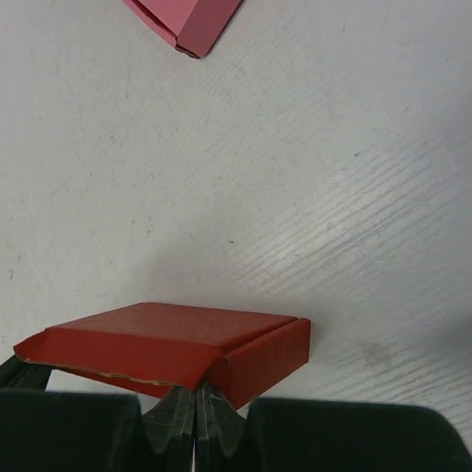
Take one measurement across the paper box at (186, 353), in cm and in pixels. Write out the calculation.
Real span: about 15.2 cm
Endpoints: (28, 338), (301, 365)
Span in the image = sqrt((301 - 28)^2 + (365 - 338)^2) = 274 px
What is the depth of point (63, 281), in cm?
33.8
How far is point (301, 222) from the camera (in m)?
0.202
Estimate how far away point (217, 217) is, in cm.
23.4
